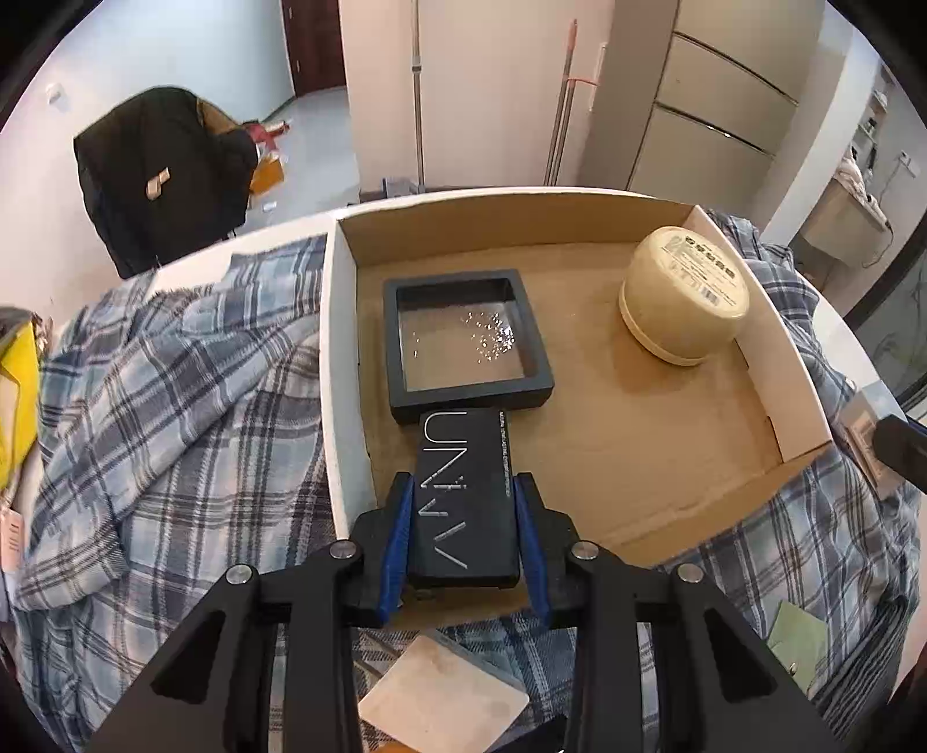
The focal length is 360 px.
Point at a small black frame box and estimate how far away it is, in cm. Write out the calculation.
Location: (500, 288)
Endpoints: (385, 353), (541, 336)
Size in pixels = √((541 − 385)² + (353 − 336)²) = 157 px
Real size ≈ 7.0 cm
Depth = focal length × real size ÷ size in pixels = 360 × 7.0 ÷ 157 = 16.1 cm
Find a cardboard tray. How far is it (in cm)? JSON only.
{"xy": [654, 456], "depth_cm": 15.4}
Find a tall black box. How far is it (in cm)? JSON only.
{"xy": [464, 537], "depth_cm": 10.1}
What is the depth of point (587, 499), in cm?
14.5
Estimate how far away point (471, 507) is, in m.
0.108
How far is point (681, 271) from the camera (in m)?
0.144
